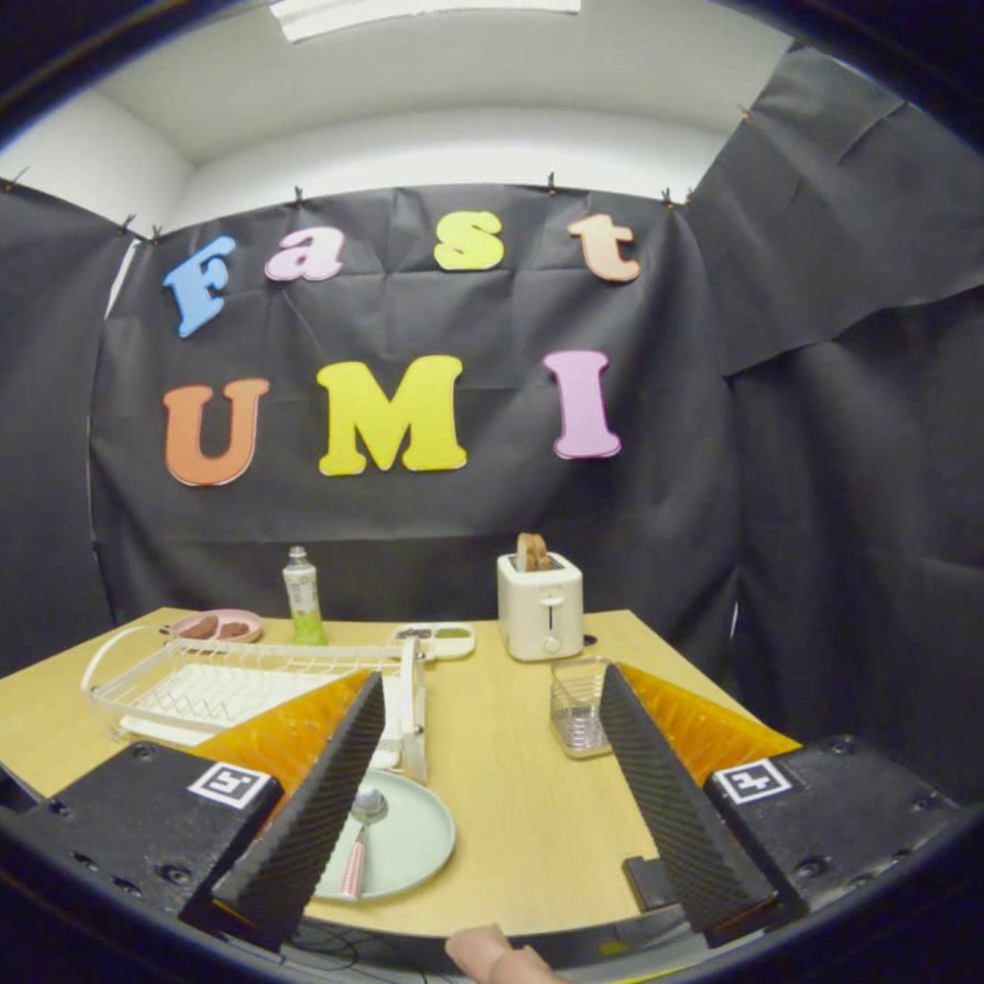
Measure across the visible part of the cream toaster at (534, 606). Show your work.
True size ≈ 13.5 cm
Edge pixels: (497, 608), (581, 605)
Size in the image = sqrt((581 - 497)^2 + (608 - 605)^2) = 84 px
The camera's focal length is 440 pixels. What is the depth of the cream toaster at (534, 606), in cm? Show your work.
Depth = focal length * true size / size in the image = 440 * 13.5 / 84 = 70.7 cm
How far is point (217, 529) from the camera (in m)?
0.951
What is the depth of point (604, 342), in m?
1.034
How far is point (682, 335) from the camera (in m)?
1.032
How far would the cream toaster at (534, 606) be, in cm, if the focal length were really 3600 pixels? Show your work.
Depth = focal length * true size / size in the image = 3600 * 13.5 / 84 = 578.6 cm
